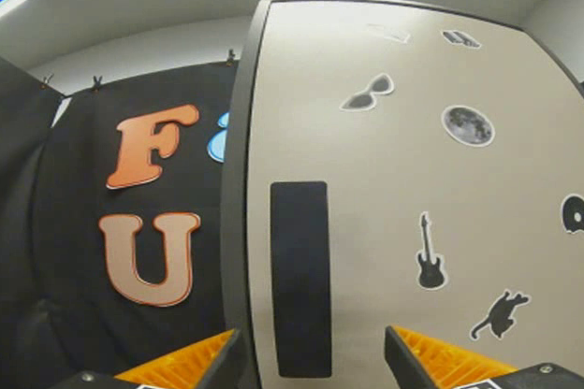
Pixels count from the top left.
How broad is the handle in cm? Roughly 3.3 cm.
Measure how far the door at (x=459, y=247) and the handle at (x=299, y=277) are from each other. Answer in cm. Roughly 11.0 cm.
